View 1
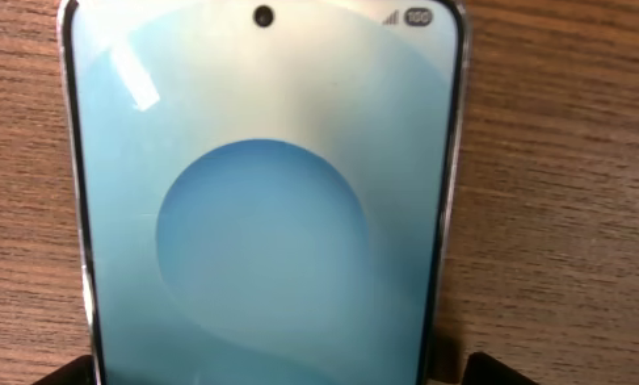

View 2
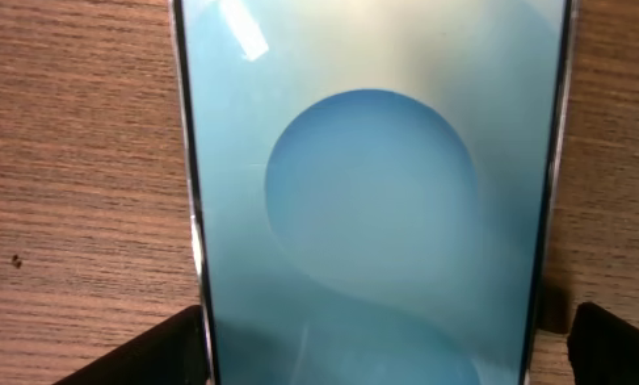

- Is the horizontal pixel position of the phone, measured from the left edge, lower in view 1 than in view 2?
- yes
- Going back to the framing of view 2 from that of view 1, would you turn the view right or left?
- left
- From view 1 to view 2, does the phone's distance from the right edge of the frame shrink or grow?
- shrink
